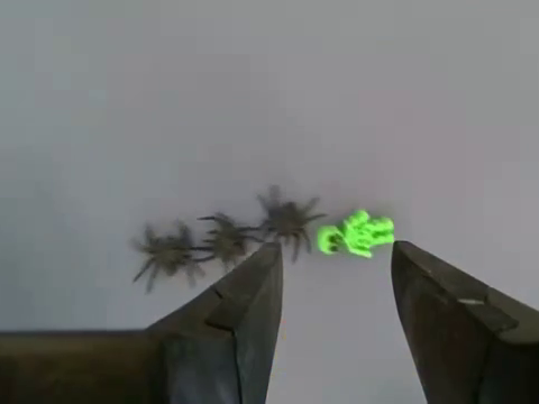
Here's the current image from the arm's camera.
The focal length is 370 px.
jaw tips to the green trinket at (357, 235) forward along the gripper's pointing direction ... 5.3 cm
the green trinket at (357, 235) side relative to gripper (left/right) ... right
